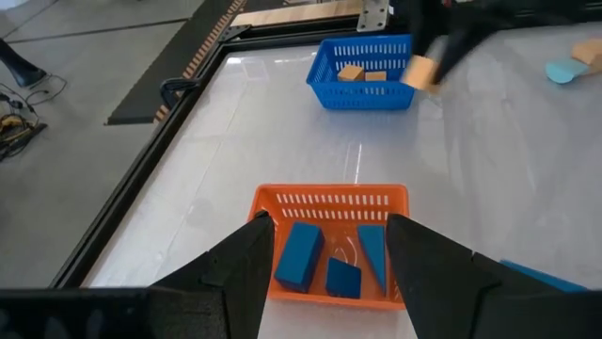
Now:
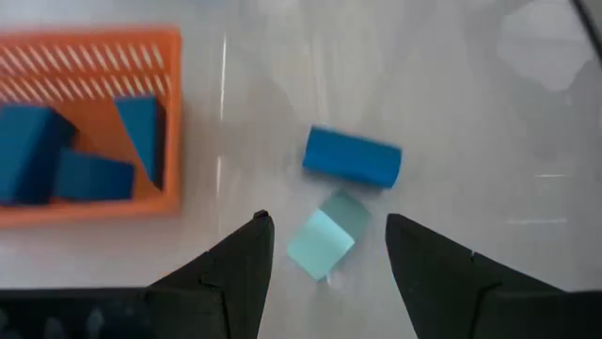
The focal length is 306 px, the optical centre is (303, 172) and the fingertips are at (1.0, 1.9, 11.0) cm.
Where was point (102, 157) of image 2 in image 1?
[345, 262]
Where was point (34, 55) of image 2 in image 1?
[315, 196]
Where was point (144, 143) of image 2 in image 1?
[378, 258]
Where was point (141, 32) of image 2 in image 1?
[381, 188]
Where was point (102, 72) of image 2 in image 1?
[351, 208]
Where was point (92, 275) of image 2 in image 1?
out of view
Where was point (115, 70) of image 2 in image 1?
[358, 207]
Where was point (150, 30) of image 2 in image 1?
[387, 187]
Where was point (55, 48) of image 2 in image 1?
[327, 193]
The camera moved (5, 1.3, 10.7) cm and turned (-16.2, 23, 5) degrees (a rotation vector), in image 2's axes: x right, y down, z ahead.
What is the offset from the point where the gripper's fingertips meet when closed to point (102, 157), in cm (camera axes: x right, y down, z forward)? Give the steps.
Match in image 1: (345, 262)
Lens distortion: small
Without the rotation = (345, 262) rotated by (16.2, -23, -5) degrees = (224, 175)
Shift in x = 224 − 102 = 122 px
Pixels from centre = 224 − 303 = -79 px
Depth = (focal length × move right − pixels from centre × move ahead) / shift = (306 × 5 − (-79) × 10.7) / 122 = (1530 − (-845.3)) / 122 = 2375.3 / 122 = 19.5 cm
Right of the camera ≈ -13.0 cm
Down from the camera ≈ -0.9 cm
From the fingertips = (right, down, depth) − fingertips = (-13.0, -0.9, 19.5) − (1.0, 1.9, 11.0) = (-14.0, -2.8, 8.5) cm
Would the fingertips close on that exact spot? no
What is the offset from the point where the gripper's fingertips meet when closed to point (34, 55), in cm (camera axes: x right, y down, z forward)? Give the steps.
Match in image 1: (315, 196)
Lens distortion: small
Without the rotation = (315, 196) rotated by (16.2, -23, -5) degrees = (184, 111)
Shift in x = 184 − 34 = 150 px
Pixels from centre = 184 − 303 = -119 px
Depth = (focal length × move right − pixels from centre × move ahead) / shift = (306 × 5 − (-119) × 10.7) / 150 = (1530 − (-1273.3)) / 150 = 2803.3 / 150 = 18.7 cm
Right of the camera ≈ -16.7 cm
Down from the camera ≈ -7.3 cm
From the fingertips = (right, down, depth) − fingertips = (-16.7, -7.3, 18.7) − (1.0, 1.9, 11.0) = (-17.7, -9.2, 7.7) cm
Would the fingertips close on that exact spot? no
